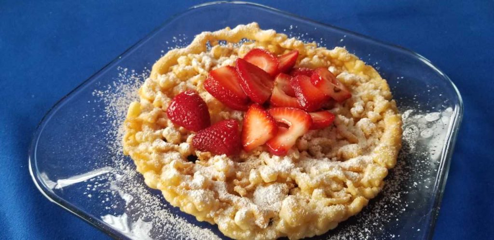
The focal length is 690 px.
What's the grasp width for the red strawberry at (290, 133)? Measure in mm.
27

Check the length of the strawberry pile. Measure in mm.
119

